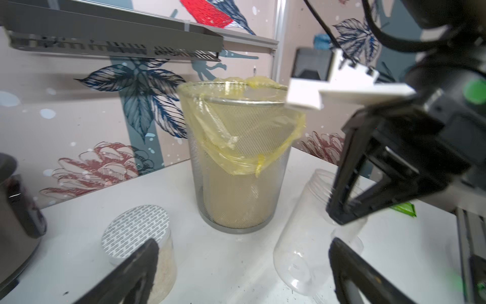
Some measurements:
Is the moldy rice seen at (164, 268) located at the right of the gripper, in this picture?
No
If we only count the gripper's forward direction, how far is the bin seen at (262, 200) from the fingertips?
211 mm
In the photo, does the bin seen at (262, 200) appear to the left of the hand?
No
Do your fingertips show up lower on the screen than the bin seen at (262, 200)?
Yes
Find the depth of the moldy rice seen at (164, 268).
256 mm
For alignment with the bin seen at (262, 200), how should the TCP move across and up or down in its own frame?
Right: 44 mm, down: 164 mm
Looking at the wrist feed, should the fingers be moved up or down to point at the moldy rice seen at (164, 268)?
Down
